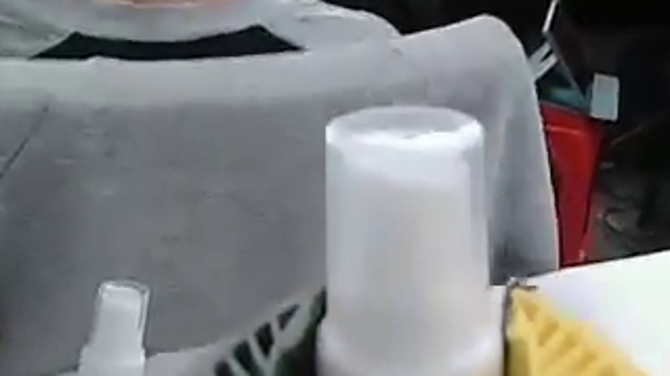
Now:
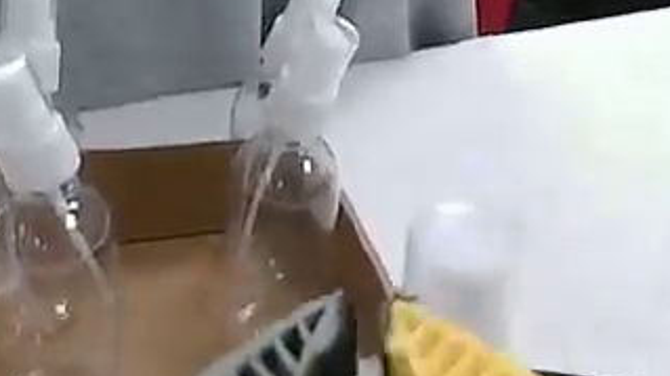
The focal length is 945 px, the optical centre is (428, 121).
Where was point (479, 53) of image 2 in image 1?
[561, 287]
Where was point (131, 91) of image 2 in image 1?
[210, 337]
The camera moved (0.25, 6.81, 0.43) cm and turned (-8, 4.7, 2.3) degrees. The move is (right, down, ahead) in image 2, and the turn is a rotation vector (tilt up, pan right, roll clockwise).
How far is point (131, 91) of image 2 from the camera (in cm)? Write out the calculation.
Same point in image 1: (210, 337)
Lens distortion: small
With the camera's turn undone = (210, 337) rotated by (8, -4.7, -2.3) degrees = (139, 215)
Shift in y = 215 - 91 = 124 px
Pixels from centre = 215 - 121 = 94 px
Depth = (focal length * move down - pixels from centre * move ahead) / shift = (945 * 6.81 - 94 * 0.43) / 124 = (6435.45 - 40.42) / 124 = 6395.03 / 124 = 51.6 cm
